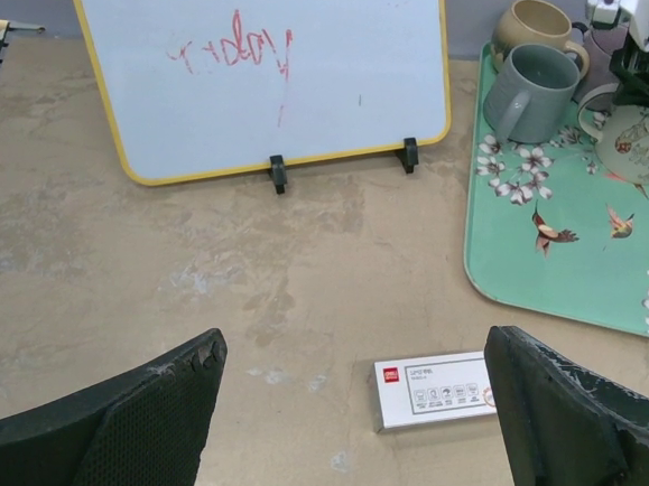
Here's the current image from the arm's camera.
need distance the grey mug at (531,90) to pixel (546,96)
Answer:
20 mm
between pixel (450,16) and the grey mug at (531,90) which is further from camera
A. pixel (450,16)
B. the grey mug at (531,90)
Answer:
A
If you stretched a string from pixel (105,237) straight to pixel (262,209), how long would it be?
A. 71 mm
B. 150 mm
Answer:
B
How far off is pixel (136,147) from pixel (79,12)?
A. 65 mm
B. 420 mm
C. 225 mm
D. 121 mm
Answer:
D
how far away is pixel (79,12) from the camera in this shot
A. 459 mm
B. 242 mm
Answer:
A
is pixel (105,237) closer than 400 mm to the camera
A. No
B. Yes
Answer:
A
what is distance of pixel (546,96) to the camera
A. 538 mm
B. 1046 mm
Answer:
A
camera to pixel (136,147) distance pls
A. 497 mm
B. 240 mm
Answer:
A
